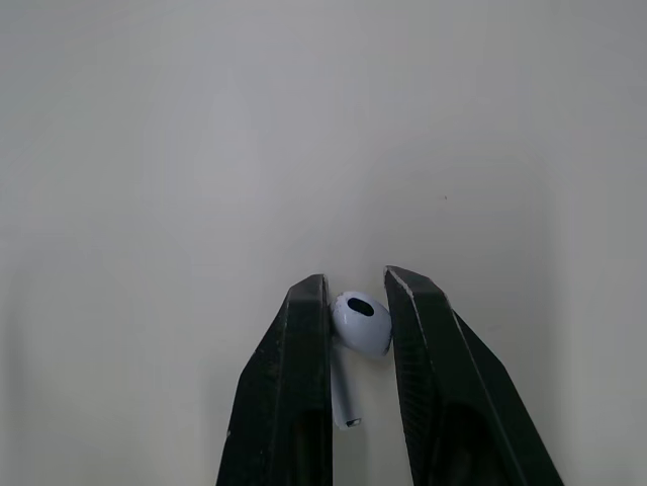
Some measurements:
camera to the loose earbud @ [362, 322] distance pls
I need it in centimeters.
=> 9.0 centimeters
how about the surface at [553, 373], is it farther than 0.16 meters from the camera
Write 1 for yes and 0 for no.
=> 0
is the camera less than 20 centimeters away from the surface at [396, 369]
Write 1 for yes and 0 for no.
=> 1
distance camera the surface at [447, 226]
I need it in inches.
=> 4.3 inches
